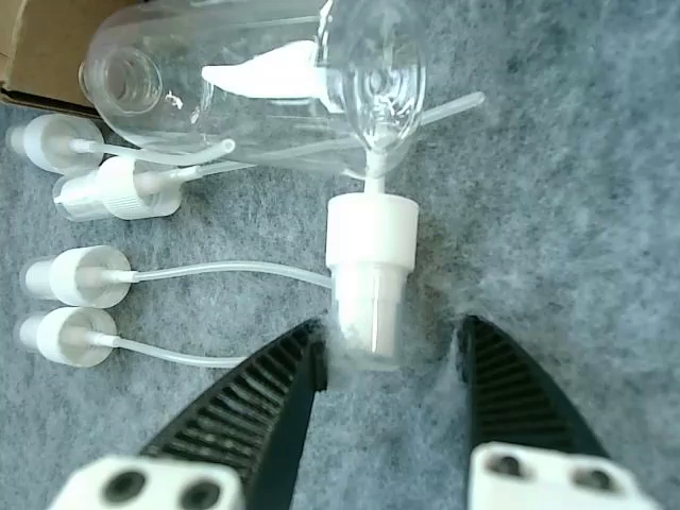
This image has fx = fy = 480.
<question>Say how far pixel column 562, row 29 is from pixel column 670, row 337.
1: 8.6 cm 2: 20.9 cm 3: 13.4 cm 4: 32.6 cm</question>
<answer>1</answer>
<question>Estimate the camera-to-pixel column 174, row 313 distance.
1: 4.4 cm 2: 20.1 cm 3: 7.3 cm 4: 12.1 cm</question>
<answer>2</answer>
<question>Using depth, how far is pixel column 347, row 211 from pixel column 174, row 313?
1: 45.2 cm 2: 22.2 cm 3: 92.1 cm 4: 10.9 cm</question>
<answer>4</answer>
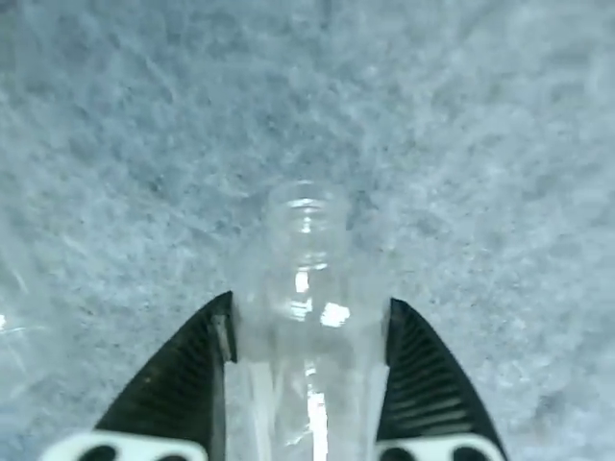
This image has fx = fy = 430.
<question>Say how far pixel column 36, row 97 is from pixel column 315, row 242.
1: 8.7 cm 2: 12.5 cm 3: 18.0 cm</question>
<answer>1</answer>
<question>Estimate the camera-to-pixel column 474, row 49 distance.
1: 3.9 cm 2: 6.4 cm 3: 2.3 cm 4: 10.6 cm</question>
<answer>4</answer>
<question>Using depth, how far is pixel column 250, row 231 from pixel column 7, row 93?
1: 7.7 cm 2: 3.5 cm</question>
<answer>1</answer>
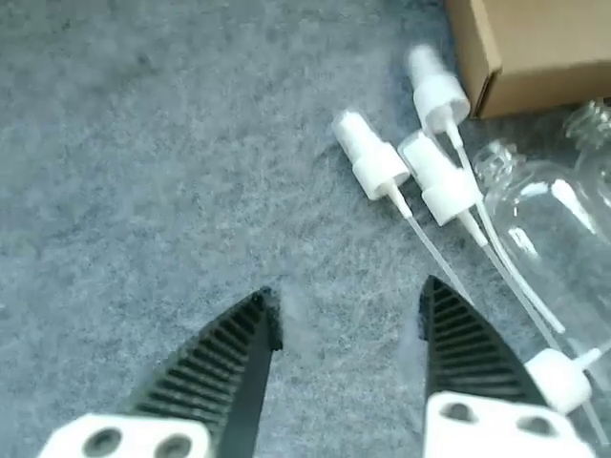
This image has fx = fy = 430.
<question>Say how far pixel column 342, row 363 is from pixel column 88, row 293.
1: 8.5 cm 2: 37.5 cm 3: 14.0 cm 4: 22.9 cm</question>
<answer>3</answer>
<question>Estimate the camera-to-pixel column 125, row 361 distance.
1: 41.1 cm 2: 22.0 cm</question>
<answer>2</answer>
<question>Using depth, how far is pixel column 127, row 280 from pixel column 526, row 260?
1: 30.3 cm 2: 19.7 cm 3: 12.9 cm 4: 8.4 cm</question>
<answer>2</answer>
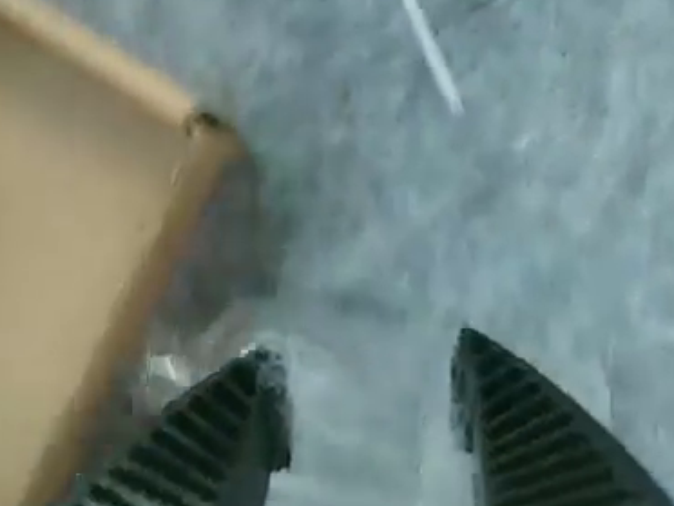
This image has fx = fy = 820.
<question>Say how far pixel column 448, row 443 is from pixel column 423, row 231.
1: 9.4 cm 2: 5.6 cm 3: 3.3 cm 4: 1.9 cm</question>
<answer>2</answer>
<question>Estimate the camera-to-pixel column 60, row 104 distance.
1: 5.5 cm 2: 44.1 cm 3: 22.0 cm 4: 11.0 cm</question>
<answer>3</answer>
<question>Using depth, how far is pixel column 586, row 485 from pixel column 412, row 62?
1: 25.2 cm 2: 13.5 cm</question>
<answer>2</answer>
